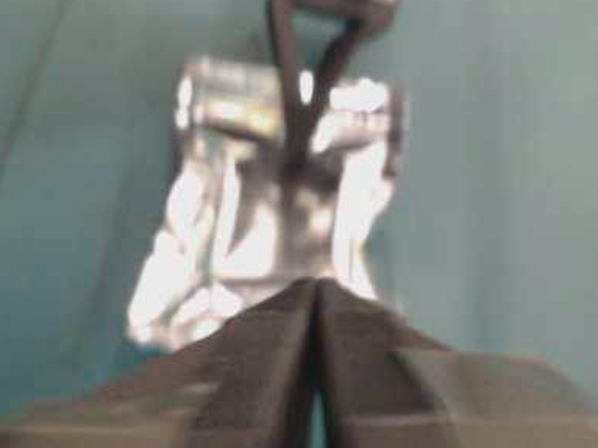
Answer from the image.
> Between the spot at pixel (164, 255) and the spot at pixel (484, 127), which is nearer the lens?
The spot at pixel (164, 255)
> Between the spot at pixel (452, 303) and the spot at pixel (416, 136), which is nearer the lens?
The spot at pixel (452, 303)
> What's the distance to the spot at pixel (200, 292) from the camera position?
423 millimetres
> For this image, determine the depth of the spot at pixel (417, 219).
474 millimetres
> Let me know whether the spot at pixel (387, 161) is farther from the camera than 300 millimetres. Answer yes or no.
Yes
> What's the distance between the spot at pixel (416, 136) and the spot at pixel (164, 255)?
155 millimetres
